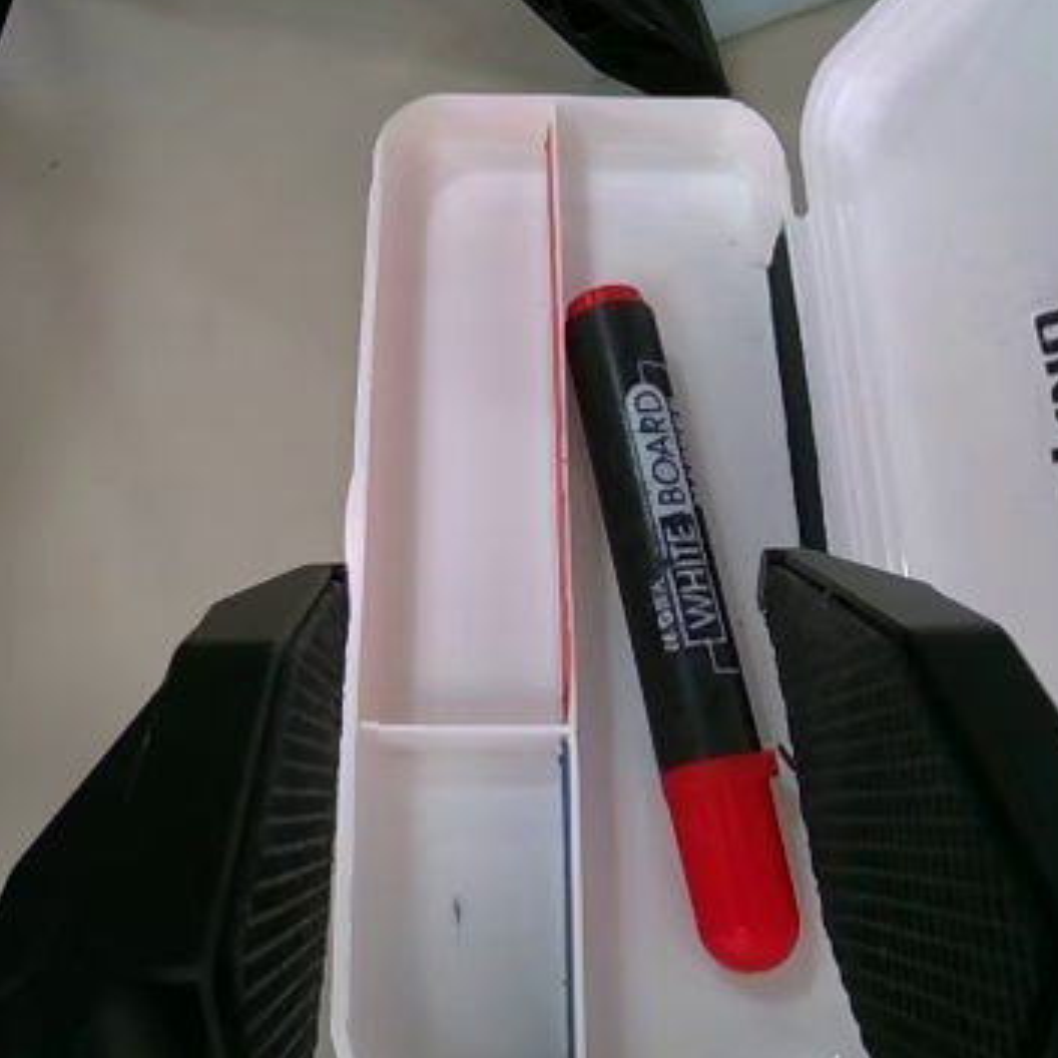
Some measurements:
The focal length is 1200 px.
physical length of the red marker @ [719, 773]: 12 centimetres.
